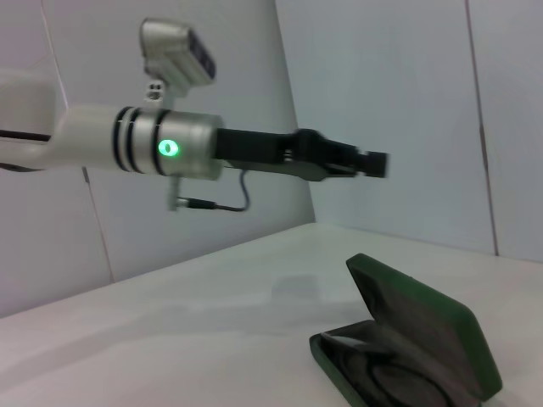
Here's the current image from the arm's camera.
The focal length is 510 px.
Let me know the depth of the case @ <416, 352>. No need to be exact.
379 mm
